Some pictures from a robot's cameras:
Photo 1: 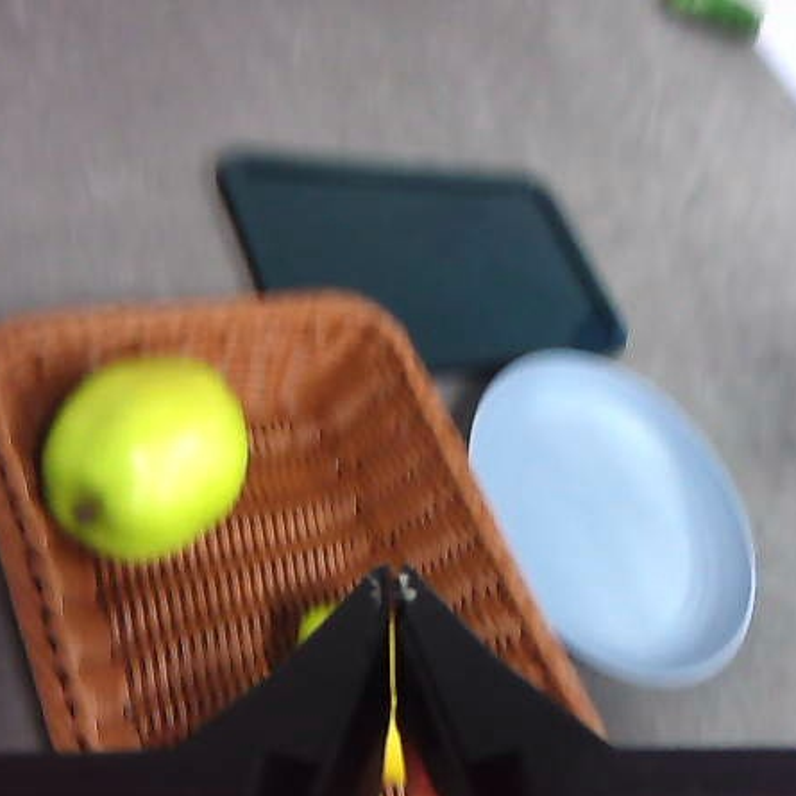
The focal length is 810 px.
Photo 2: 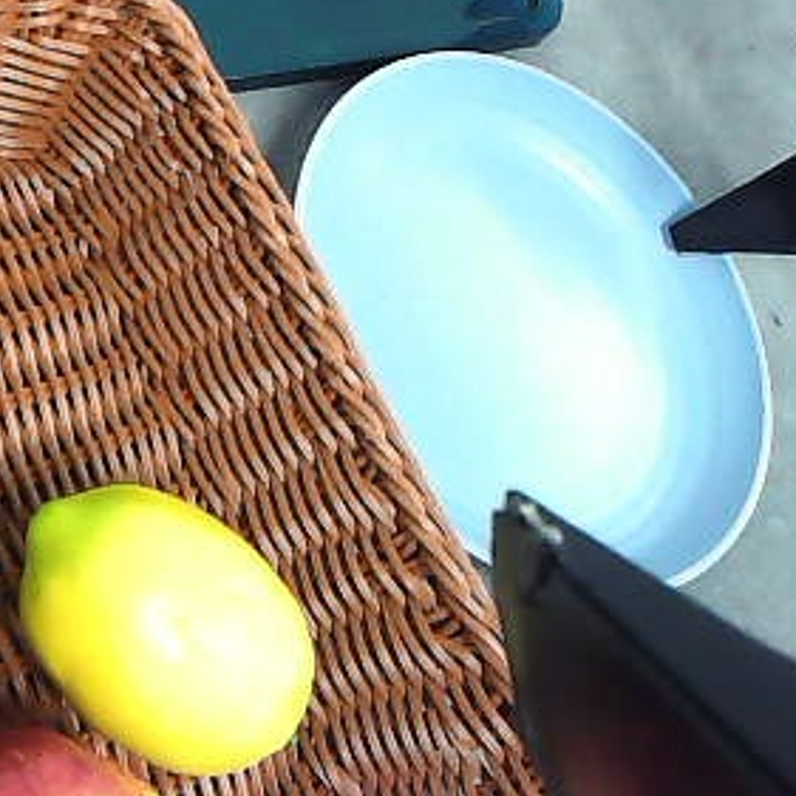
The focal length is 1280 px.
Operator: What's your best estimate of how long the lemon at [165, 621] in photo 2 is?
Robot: 7.8 cm
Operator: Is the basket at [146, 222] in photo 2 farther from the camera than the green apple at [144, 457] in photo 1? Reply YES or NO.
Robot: YES
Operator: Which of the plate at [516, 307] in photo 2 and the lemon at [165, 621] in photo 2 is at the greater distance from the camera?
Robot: the plate
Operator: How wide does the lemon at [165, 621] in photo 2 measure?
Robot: 5.4 cm
